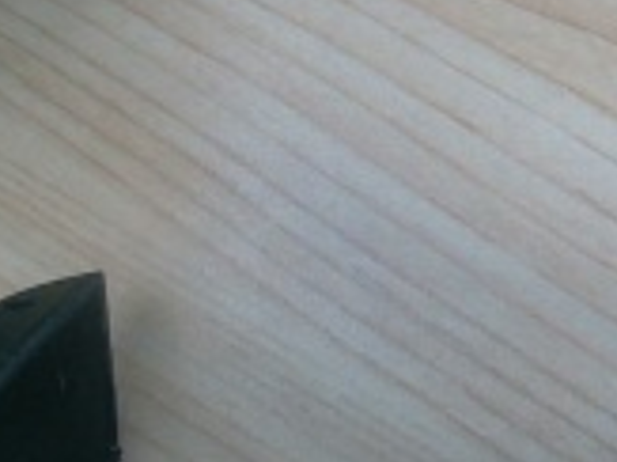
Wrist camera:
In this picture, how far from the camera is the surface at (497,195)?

about 12 cm

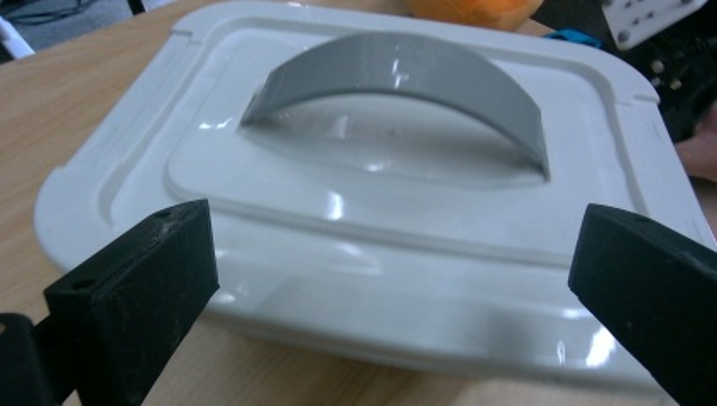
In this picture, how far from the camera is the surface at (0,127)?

about 33 cm

